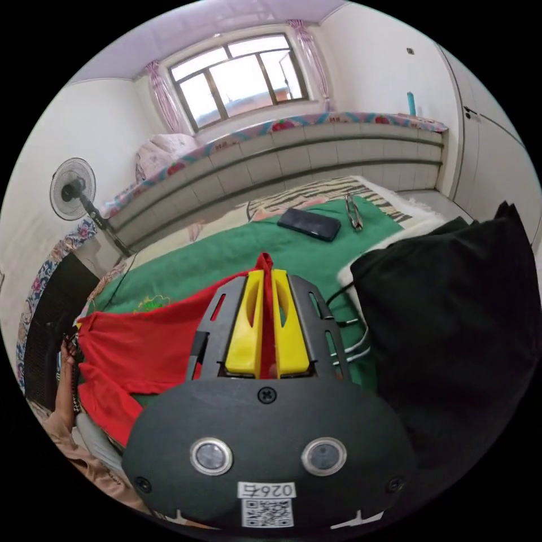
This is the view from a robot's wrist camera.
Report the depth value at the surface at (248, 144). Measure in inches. 32.6
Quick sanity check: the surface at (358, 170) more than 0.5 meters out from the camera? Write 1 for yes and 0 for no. 1
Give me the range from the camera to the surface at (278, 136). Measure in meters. 0.799
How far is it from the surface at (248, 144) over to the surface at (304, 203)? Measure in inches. 27.5
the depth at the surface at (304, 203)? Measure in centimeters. 55.4
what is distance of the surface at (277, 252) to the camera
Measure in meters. 0.415
